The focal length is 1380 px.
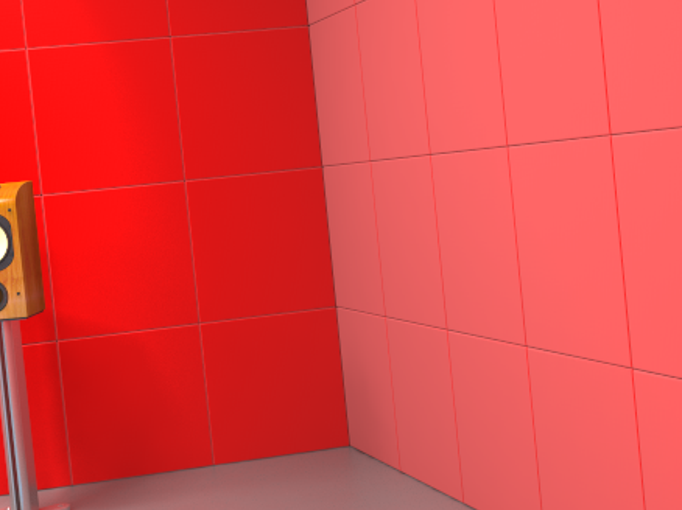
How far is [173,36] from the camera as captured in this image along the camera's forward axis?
4.73 m

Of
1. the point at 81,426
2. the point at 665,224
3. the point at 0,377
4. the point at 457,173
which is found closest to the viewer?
the point at 665,224

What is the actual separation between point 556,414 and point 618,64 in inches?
35.6

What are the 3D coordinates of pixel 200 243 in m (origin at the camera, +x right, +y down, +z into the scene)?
(-0.49, -0.04, 4.78)

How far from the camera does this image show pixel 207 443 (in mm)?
4804

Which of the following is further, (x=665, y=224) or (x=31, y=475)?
(x=31, y=475)

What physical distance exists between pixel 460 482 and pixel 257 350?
1.08 meters

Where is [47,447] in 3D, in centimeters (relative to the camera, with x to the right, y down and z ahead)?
(-99, 66, 463)

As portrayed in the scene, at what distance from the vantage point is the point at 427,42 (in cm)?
389

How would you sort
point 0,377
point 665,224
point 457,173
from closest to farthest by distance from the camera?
point 665,224, point 457,173, point 0,377

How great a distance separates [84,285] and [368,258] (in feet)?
3.17

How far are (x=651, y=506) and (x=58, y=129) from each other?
8.02 feet

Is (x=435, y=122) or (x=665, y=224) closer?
(x=665, y=224)

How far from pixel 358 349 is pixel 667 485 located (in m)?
1.90

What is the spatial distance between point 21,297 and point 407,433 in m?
1.28

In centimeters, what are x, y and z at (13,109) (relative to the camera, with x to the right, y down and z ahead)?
(-110, -49, 456)

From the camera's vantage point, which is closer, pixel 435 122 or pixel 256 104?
pixel 435 122

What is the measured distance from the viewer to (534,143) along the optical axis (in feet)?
11.0

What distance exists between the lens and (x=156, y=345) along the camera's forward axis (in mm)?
4736

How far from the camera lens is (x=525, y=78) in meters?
3.35

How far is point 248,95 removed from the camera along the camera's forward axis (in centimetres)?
481

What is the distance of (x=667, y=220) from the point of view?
2844 millimetres

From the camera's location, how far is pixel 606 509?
322 cm
